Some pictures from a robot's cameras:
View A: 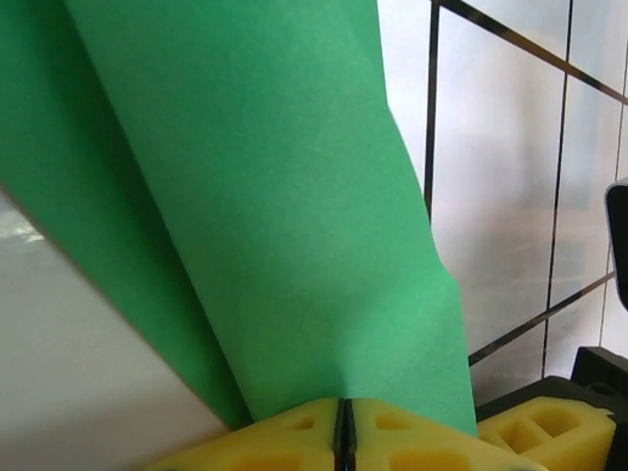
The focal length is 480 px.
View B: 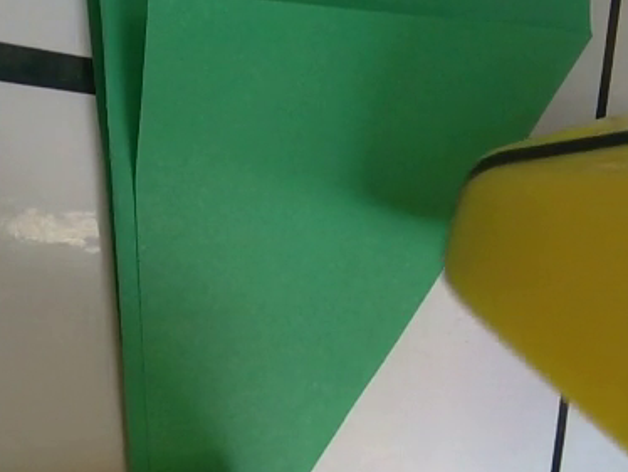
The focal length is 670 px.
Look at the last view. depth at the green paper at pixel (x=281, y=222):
92 mm
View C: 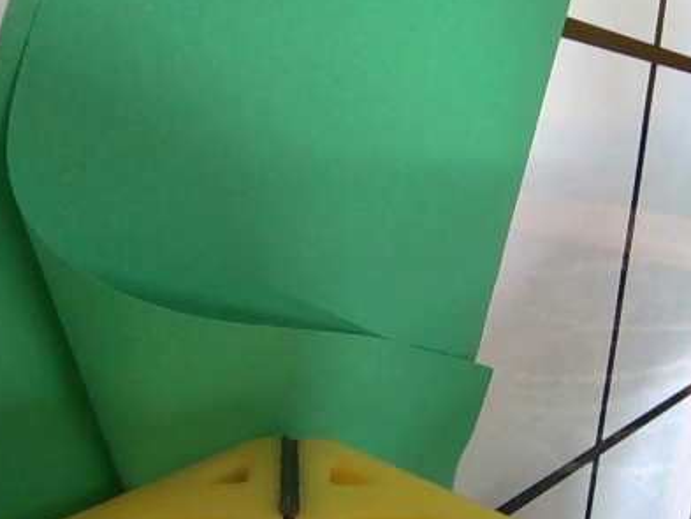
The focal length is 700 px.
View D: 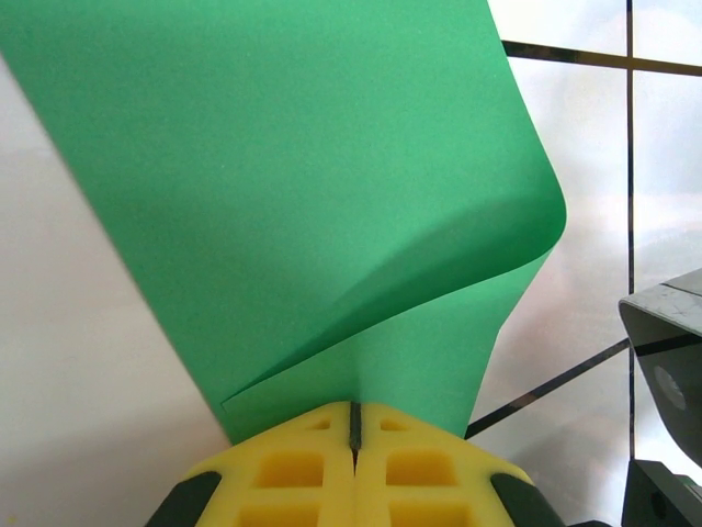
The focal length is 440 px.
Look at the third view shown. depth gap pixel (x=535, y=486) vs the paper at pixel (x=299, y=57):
78 mm
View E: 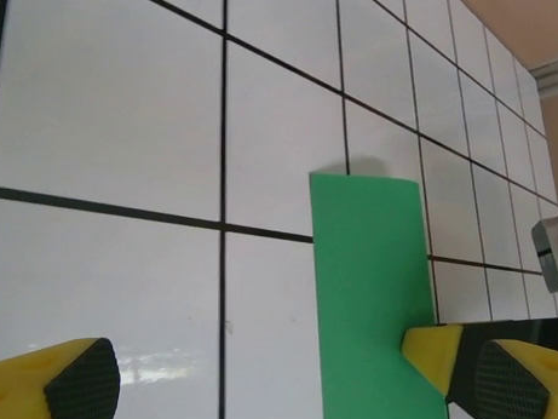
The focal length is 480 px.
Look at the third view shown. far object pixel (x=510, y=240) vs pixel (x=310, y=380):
pixel (x=510, y=240)
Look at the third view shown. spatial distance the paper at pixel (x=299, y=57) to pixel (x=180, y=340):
38 mm
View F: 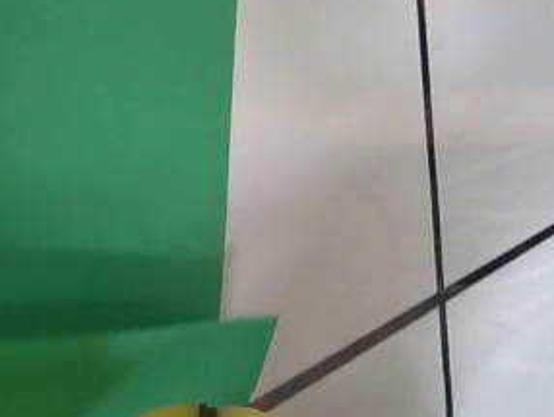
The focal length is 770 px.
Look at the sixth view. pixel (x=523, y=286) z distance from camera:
254 mm
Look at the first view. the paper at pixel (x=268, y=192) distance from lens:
74 mm
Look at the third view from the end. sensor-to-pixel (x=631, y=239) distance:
158 mm
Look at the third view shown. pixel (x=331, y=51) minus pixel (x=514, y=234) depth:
-45 mm
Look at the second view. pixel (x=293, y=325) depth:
95 mm
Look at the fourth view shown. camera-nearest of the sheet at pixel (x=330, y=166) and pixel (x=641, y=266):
the sheet at pixel (x=330, y=166)
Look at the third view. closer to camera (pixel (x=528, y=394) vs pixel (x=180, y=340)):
pixel (x=180, y=340)
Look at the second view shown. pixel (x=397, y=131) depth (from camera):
105 mm
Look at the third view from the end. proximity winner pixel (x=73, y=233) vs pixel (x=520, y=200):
pixel (x=73, y=233)
